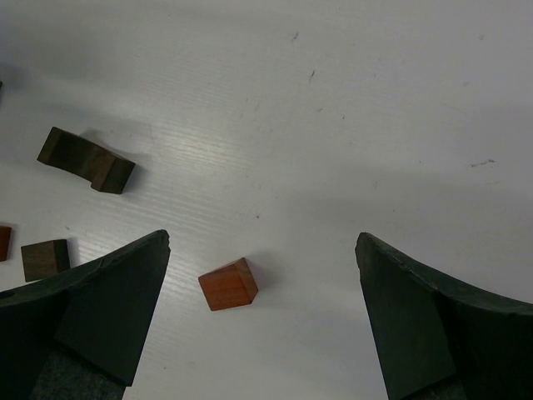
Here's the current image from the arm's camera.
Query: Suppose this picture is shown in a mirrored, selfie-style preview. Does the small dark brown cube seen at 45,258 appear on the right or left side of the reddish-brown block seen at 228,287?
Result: right
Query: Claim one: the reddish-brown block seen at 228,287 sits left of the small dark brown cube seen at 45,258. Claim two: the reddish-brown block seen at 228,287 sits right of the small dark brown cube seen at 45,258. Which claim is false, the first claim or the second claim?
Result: the first claim
